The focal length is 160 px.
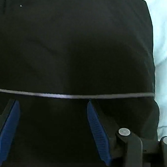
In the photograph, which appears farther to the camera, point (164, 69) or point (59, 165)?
point (164, 69)

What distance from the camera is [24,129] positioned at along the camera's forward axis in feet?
0.456

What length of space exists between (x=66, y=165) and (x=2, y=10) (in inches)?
10.21

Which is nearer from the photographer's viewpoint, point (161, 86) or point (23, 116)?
point (23, 116)

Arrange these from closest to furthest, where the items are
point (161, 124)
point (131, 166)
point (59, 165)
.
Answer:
point (131, 166) < point (59, 165) < point (161, 124)

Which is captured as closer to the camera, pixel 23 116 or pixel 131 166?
pixel 131 166

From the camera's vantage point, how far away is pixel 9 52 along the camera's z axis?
0.153 metres

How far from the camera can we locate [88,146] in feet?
0.451

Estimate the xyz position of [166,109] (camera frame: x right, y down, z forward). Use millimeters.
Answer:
(108, 36, 180)

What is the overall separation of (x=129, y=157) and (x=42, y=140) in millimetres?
98

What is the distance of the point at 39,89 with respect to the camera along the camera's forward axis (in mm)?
151

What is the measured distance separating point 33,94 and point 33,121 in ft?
0.090

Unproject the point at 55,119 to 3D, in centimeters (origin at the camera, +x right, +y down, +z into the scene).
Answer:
(-2.6, 3.5, 14.6)

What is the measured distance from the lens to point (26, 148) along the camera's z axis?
0.138 m

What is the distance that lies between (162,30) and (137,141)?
174 mm

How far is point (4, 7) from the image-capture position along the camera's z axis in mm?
226

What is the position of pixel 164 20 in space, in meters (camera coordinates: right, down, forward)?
(0.123, -0.086, 0.194)

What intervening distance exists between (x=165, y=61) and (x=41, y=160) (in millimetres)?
188

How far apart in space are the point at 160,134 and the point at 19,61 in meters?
0.191

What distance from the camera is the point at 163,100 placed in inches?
7.25

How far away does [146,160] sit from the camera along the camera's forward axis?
76mm

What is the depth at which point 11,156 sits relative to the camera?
0.441ft

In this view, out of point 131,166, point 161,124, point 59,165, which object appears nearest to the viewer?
point 131,166
